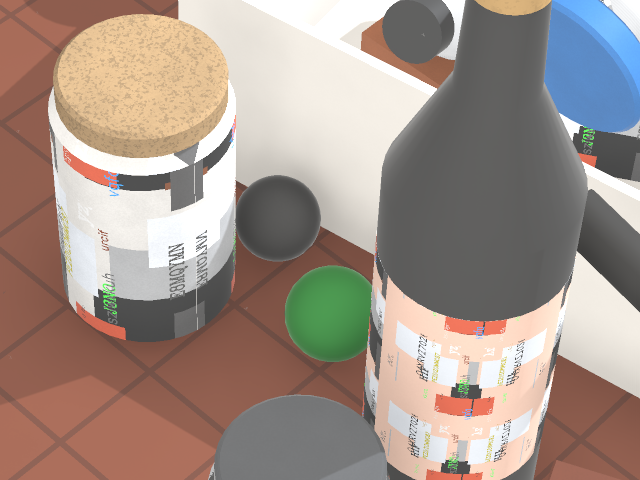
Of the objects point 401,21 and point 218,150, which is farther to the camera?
point 401,21

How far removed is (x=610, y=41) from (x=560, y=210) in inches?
5.63

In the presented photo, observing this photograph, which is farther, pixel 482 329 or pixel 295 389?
pixel 295 389

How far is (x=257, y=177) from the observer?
3.414ft

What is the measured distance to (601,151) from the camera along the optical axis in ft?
3.431

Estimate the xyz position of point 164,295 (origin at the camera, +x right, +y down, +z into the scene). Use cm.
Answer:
(-6.8, 2.4, 95.7)

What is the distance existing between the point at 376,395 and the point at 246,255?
0.161 m

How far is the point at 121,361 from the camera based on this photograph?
38.62 inches

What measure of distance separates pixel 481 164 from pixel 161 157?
177mm

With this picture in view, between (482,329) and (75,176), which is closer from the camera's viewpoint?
(482,329)

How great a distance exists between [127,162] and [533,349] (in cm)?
18.5

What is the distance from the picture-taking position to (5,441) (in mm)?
951

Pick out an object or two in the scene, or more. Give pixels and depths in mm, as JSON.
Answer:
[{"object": "ball", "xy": [329, 313], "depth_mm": 954}]

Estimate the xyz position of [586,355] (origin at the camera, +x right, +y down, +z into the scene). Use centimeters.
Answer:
(11.9, 5.1, 98.0)

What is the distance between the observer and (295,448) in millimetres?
831

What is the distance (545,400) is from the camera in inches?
34.78

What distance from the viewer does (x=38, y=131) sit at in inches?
42.09

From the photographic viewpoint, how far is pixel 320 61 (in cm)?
95.6
